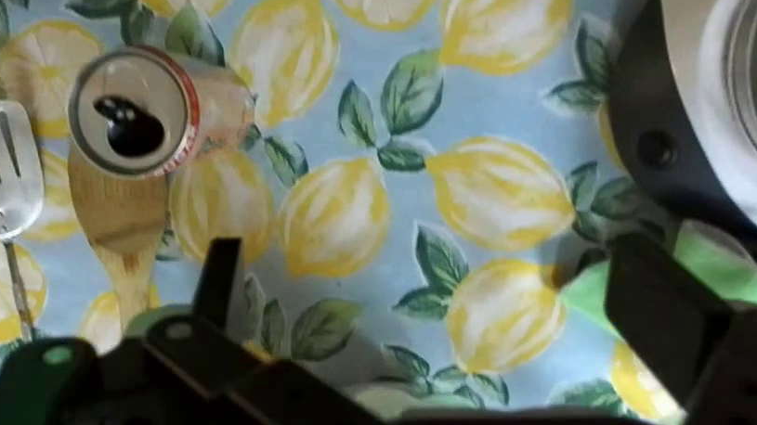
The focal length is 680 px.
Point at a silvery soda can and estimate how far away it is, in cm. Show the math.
Location: (160, 107)
Edge pixels: (142, 176), (176, 54)
Size in the image = √((176 - 142)² + (176 - 54)²) = 127 px
Real size ≈ 5.5 cm
Distance from the camera = focal length × real size / size in the image = 680 × 5.5 / 127 = 29.4 cm
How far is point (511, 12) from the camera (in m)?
0.42
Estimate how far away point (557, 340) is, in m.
0.43
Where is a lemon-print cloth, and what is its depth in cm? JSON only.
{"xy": [415, 5], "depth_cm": 42.1}
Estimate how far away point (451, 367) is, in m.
0.44
